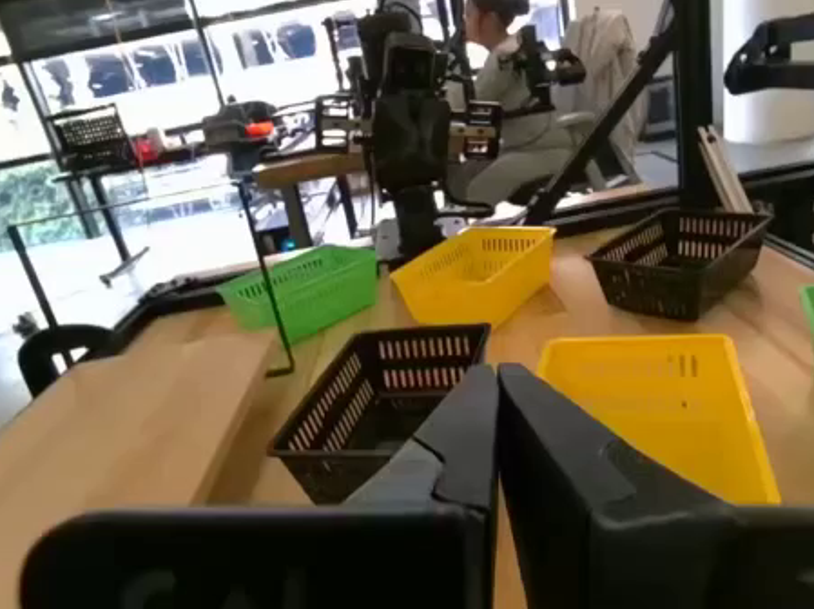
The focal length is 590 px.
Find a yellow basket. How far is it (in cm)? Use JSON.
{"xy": [475, 294], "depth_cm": 54.9}
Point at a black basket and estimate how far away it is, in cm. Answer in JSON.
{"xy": [394, 372], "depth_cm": 46.8}
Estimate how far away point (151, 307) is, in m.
0.756
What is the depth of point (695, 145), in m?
0.743
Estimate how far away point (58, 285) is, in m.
3.318
